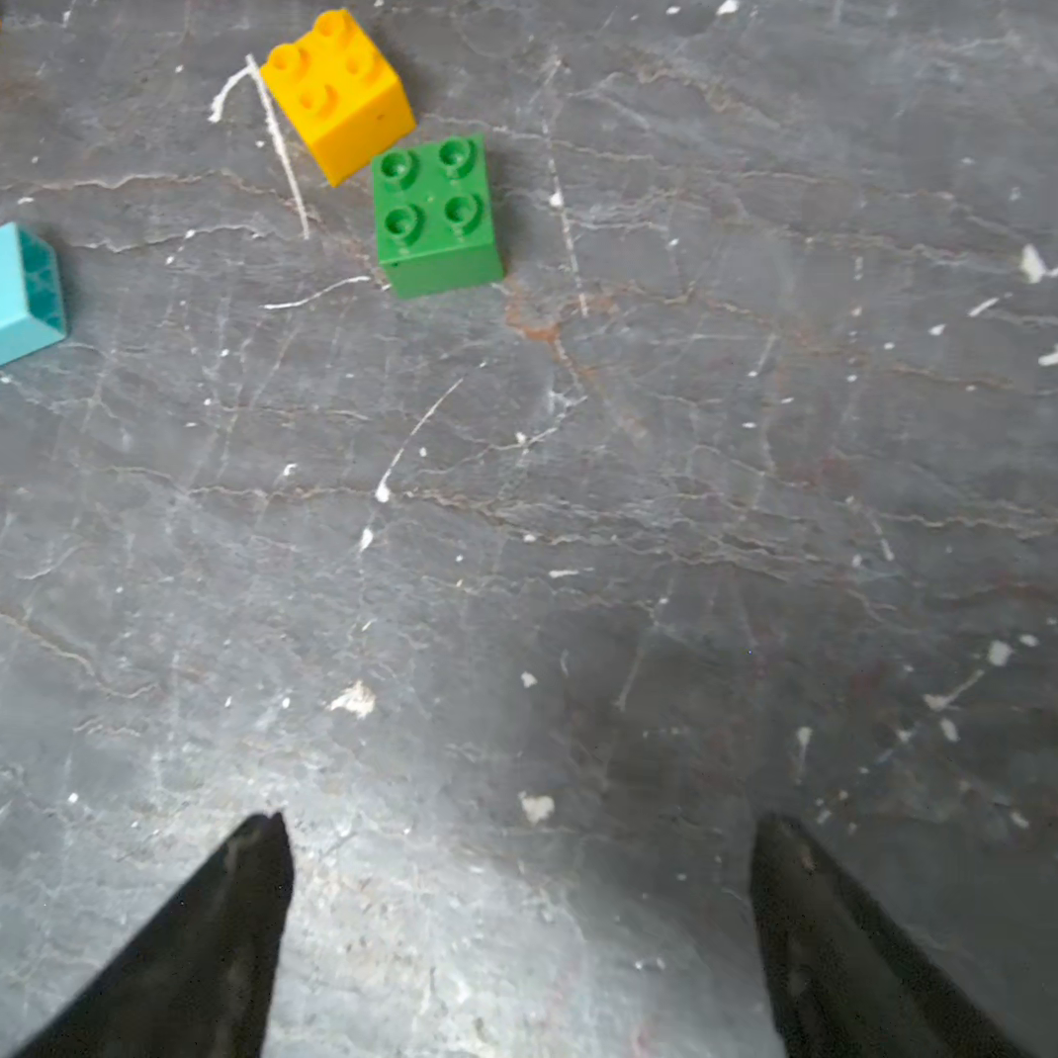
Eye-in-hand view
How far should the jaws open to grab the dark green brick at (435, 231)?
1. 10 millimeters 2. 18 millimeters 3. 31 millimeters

3

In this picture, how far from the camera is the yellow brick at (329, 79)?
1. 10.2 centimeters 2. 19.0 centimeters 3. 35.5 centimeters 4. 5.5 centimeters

2

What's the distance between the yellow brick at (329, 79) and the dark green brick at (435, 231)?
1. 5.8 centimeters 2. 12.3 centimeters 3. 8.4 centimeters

1

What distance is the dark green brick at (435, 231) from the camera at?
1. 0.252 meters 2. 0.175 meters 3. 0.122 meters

2

